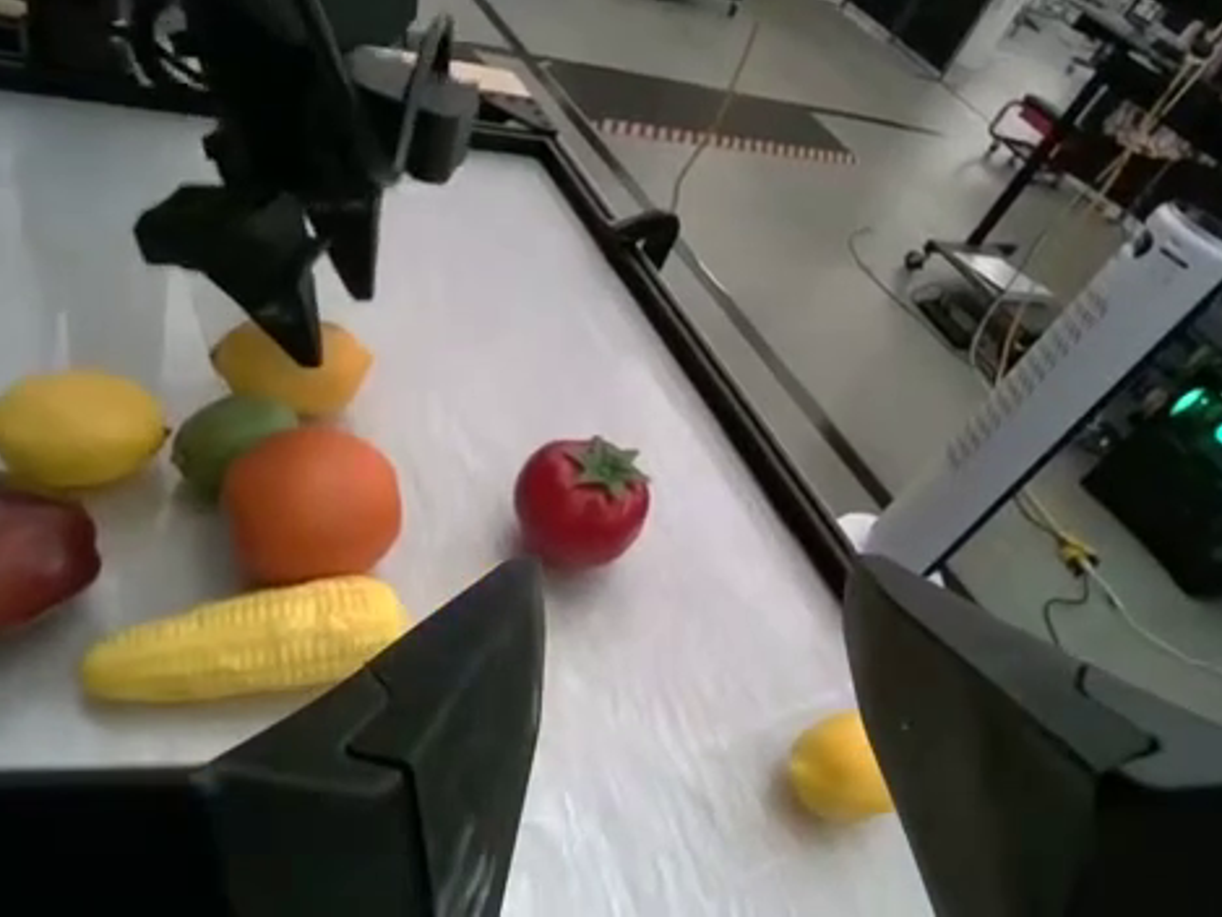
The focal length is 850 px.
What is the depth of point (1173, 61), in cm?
262.1
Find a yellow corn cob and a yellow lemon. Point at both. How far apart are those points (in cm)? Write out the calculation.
Yellow corn cob: at (282, 639), depth ~ 32.9 cm
Yellow lemon: at (74, 431), depth ~ 35.3 cm
Difference across the image ~ 12.8 cm
Depth difference = 35.3 - 32.9 = 2.4 cm
Straight-line distance = sqrt(difference across the image**2 + depth difference**2) = sqrt(12.8**2 + 2.4**2) = 13.0 cm
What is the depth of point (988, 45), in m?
5.268
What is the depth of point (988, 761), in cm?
7.2
